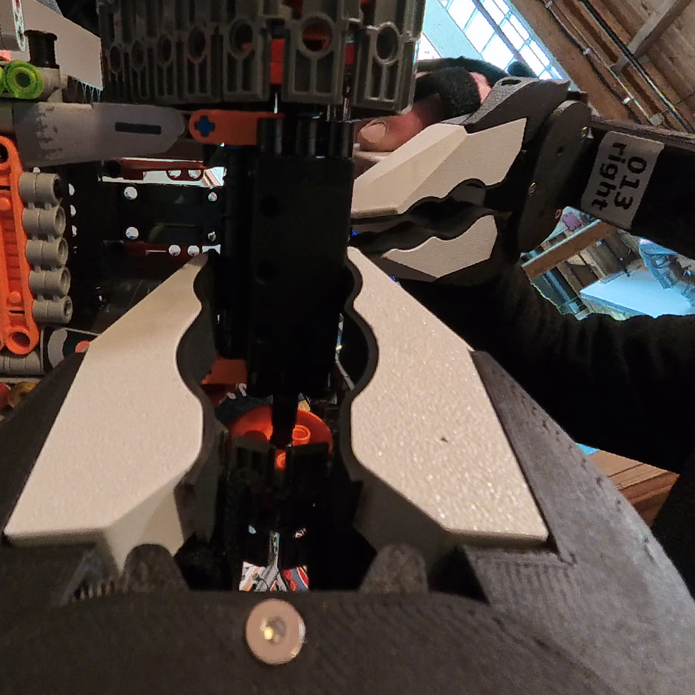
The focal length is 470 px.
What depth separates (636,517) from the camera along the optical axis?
7.4cm

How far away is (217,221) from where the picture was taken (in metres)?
0.125

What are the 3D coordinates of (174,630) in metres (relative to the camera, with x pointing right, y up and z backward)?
(-0.019, -0.029, -0.050)

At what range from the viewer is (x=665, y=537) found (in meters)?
0.348

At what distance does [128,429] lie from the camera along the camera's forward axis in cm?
7.4

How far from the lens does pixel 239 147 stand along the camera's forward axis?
0.104 meters

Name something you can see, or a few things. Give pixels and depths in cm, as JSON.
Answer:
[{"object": "black chassis", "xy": [288, 227], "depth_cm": 10.8}]

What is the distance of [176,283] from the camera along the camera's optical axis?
107 mm

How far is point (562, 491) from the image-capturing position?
7.5 cm

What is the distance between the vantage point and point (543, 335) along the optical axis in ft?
1.412
